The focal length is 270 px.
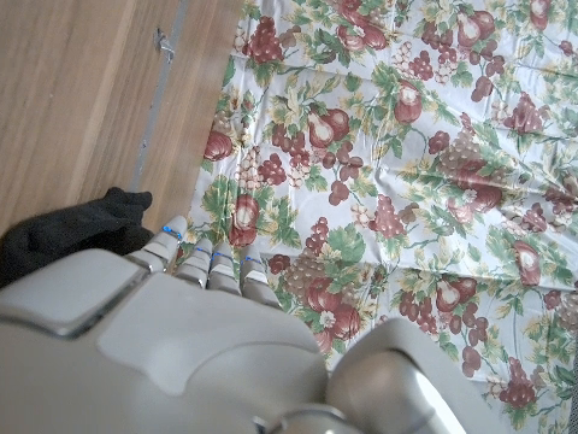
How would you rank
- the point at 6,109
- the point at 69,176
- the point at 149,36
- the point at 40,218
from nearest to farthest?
the point at 6,109 < the point at 40,218 < the point at 69,176 < the point at 149,36

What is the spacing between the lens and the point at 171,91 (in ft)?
0.909

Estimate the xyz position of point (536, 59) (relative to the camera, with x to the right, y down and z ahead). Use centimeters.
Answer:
(55.9, -32.9, 65.9)

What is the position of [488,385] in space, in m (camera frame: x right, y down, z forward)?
(0.399, 0.313, 0.562)

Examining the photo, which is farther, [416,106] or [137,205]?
[416,106]

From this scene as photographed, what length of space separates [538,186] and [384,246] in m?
0.370

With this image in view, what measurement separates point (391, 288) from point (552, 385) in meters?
0.392

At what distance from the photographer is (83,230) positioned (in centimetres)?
14.2

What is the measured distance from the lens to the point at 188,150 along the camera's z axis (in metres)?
0.388

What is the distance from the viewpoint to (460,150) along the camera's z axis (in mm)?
591

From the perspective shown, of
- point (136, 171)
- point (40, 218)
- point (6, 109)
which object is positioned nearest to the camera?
point (6, 109)

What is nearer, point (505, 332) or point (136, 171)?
point (136, 171)

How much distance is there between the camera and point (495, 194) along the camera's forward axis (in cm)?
62.7

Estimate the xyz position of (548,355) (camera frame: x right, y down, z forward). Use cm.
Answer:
(55.3, 27.4, 61.0)

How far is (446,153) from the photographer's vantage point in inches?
23.34

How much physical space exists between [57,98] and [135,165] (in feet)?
0.349

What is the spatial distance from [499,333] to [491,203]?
0.259m

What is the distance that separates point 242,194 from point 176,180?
0.162 meters

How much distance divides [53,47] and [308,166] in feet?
1.532

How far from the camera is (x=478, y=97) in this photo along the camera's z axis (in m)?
0.639

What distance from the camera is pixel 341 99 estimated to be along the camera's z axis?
561mm

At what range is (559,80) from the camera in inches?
26.22
